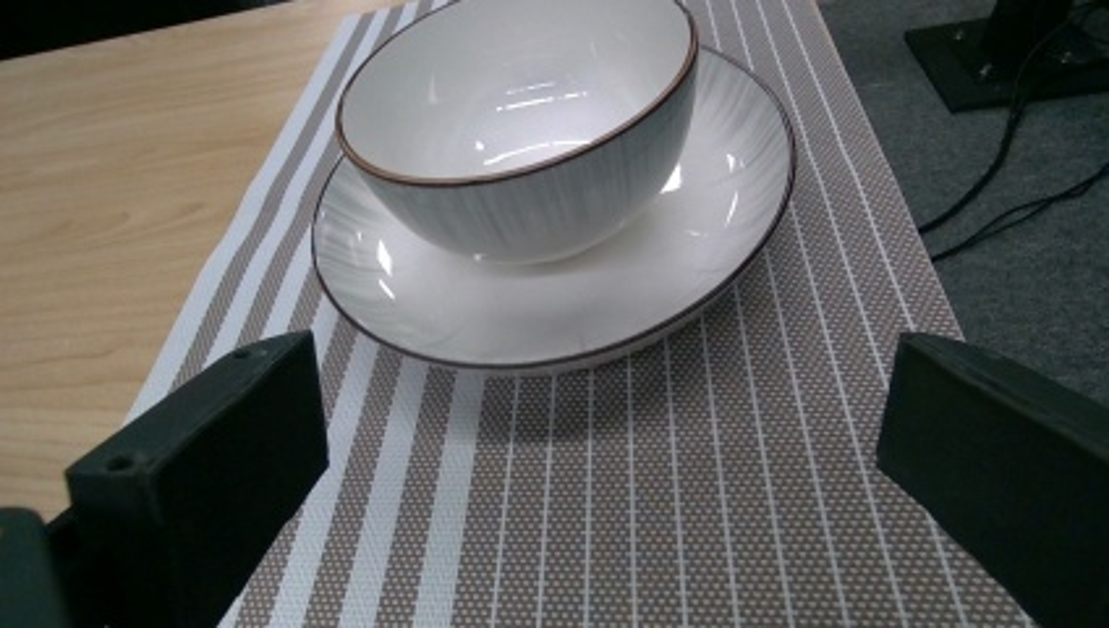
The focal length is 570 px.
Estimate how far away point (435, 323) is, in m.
0.209
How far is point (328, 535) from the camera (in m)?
0.180
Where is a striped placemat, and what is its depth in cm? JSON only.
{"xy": [652, 490], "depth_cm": 16.7}
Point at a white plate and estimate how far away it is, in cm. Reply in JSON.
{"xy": [553, 317], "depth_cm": 20.2}
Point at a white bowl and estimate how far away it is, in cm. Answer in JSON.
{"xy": [519, 108], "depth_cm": 24.7}
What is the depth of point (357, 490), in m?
0.187
